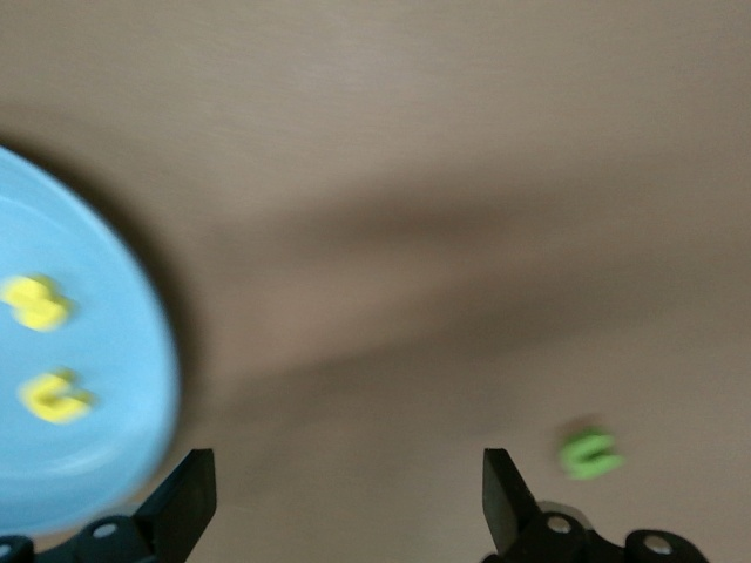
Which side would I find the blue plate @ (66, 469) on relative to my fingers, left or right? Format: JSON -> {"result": "left"}
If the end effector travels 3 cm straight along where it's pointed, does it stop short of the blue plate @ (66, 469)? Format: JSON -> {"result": true}
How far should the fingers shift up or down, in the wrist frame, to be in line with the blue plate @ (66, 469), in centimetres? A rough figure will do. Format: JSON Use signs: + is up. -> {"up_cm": -4}
